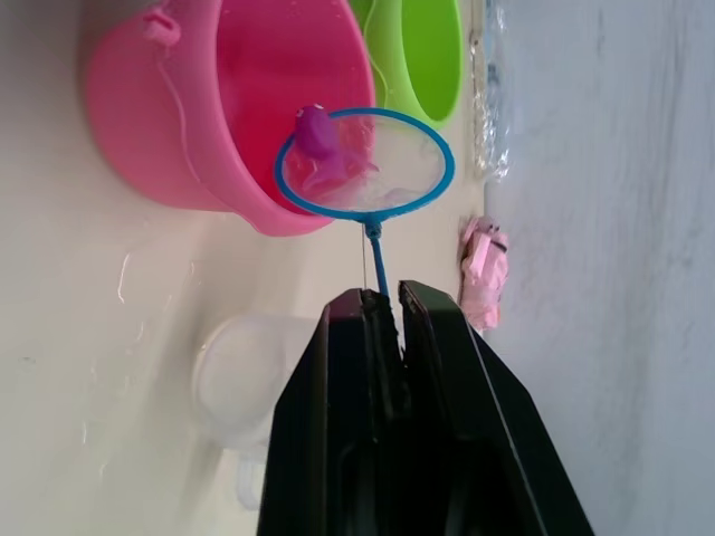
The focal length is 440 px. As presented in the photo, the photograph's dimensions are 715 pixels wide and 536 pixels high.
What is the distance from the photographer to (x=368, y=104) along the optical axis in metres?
0.205

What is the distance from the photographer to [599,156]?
24.98 inches

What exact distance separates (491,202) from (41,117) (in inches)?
25.55

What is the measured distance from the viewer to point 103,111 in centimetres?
17.3

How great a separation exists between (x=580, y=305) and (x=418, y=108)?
0.555 meters

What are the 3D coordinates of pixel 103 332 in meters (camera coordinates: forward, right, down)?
(0.195, -0.114, 0.030)

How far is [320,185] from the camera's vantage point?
0.165 m

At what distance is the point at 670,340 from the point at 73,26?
2.537 ft

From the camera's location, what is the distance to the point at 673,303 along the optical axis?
0.631 metres

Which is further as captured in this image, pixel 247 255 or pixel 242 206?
pixel 247 255

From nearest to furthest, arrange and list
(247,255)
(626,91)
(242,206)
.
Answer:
(242,206), (247,255), (626,91)

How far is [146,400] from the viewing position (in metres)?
0.216

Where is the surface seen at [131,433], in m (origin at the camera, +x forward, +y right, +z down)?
(0.210, -0.110, 0.082)

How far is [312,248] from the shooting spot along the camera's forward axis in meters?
0.317

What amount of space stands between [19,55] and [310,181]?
11.5 centimetres

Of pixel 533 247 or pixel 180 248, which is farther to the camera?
pixel 533 247

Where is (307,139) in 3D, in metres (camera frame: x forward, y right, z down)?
(0.168, -0.019, -0.048)

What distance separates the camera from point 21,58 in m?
0.159

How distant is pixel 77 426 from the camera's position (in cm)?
18.8

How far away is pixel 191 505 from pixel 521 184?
641 millimetres

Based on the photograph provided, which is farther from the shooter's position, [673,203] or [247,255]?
[673,203]

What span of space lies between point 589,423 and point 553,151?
0.456 m

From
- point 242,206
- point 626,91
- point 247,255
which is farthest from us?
point 626,91
